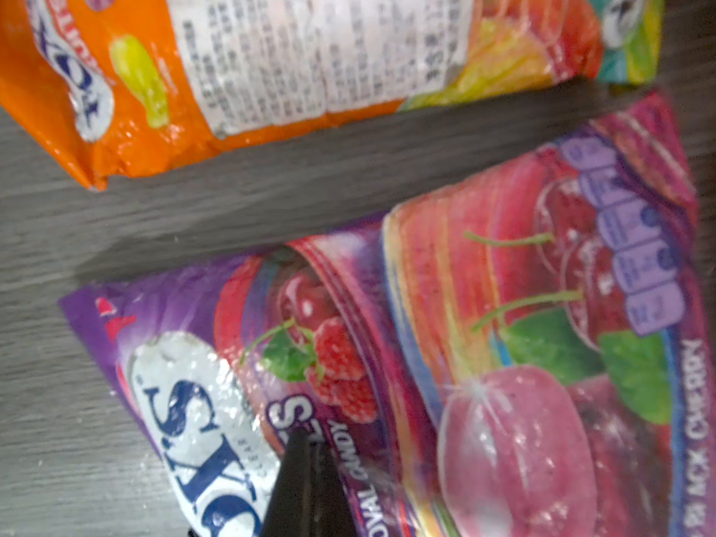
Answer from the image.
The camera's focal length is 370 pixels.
depth of the surface at (157,321)
Give it in centimeters. Reply in plain English.
Estimated at 8.4 centimeters.
Which is closer to where the photo was taken from, the surface at (428,203) or the surface at (242,206)? Reply in plain English.
Looks like the surface at (428,203).
Give an estimate of the distance between the surface at (350,518) and the surface at (494,234). Give it in centimeters. Reply in plain English.
Approximately 5.8 centimeters.
How do the surface at (494,234) and the surface at (42,263) compare, which is closer to the camera? Reply in plain English.
The surface at (494,234), it seems.
Camera distance of the surface at (519,183) (centimeters)? Reply in plain English.
7.8 centimeters from the camera.
